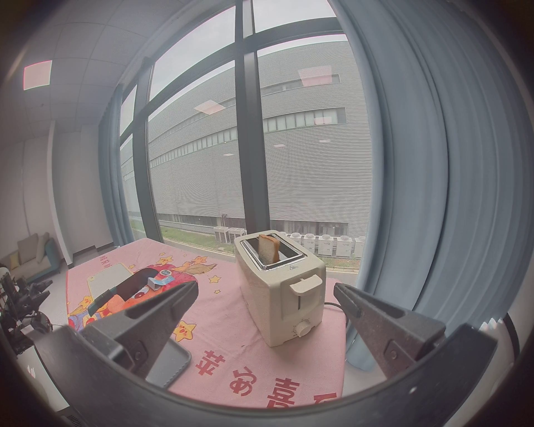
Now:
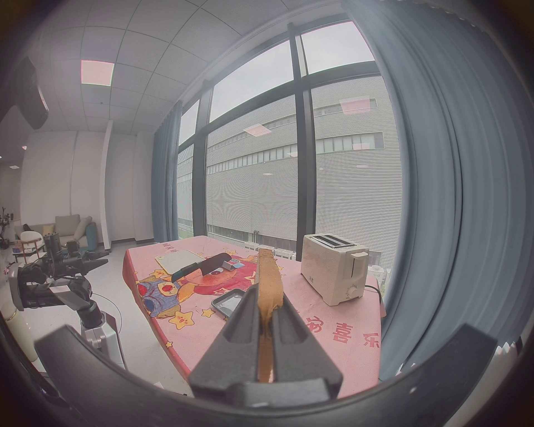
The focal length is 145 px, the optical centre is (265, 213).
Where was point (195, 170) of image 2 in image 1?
[136, 160]
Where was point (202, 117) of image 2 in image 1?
[140, 98]
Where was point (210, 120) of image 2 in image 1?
[149, 100]
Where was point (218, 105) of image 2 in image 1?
[158, 81]
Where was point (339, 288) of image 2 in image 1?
[279, 329]
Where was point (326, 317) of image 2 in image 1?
[262, 368]
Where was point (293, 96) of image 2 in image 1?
[233, 62]
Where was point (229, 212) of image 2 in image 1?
[176, 204]
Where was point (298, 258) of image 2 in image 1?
hidden
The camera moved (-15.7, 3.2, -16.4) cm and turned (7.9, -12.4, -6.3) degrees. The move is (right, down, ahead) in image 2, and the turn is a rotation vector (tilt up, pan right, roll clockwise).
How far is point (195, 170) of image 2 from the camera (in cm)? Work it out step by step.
Same point in image 1: (136, 160)
Lens distortion: too large to triangulate
Depth ~ 174.9 cm
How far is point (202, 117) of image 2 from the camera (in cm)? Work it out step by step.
Same point in image 1: (140, 98)
Lens distortion: too large to triangulate
Depth ~ 171.2 cm
